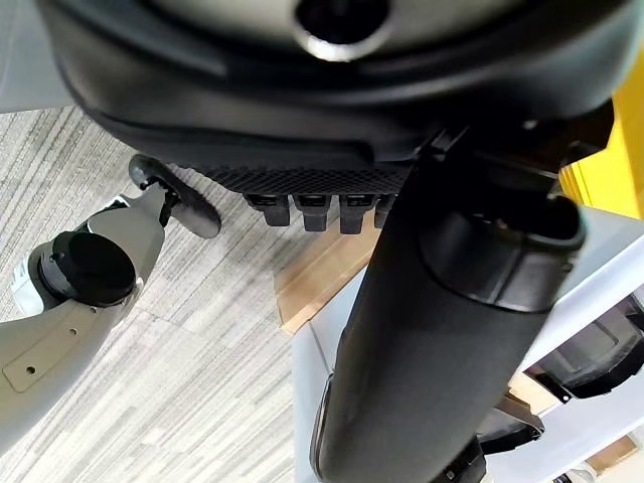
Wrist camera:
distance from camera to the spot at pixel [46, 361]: 23.4 cm
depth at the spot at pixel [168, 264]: 64.7 cm
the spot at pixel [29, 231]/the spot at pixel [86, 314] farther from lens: the spot at pixel [29, 231]
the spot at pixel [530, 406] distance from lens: 42.3 cm
